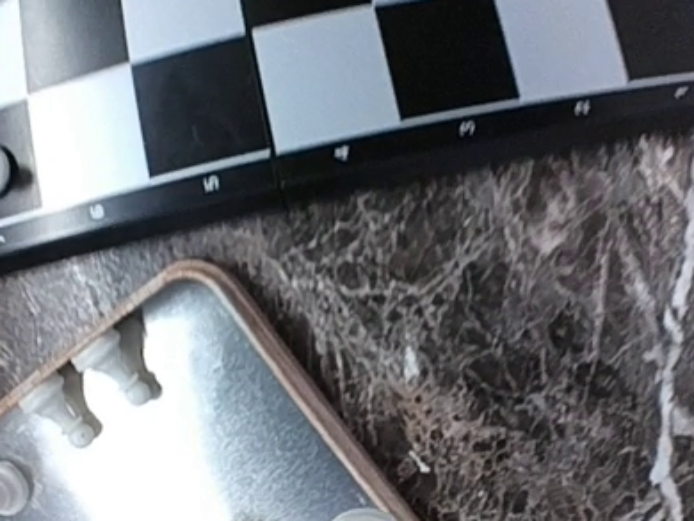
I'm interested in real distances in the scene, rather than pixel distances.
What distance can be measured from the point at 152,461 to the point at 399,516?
7.3 centimetres

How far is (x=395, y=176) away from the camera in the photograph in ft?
0.487

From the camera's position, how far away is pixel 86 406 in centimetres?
16.6

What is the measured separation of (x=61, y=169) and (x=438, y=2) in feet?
0.352

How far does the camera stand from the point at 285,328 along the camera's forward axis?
16.6cm

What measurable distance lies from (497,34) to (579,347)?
9.0 centimetres

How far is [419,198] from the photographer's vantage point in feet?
0.539

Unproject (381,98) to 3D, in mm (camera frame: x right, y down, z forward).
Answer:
(8, -40, 147)

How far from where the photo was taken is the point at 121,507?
16.7 cm

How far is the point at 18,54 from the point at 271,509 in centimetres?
14.8

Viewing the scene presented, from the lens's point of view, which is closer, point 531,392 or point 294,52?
point 294,52

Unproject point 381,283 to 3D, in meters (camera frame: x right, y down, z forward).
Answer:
(0.009, 0.006, 0.165)

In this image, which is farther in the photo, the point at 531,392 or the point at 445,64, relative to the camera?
the point at 531,392

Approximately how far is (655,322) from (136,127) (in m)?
0.156

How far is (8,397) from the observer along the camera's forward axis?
0.155 m

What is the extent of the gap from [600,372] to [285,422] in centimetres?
9.2

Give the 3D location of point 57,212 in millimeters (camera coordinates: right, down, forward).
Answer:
(-76, -13, 149)

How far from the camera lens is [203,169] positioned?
0.485ft

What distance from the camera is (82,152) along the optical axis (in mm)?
148

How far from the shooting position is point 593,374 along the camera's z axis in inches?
6.54
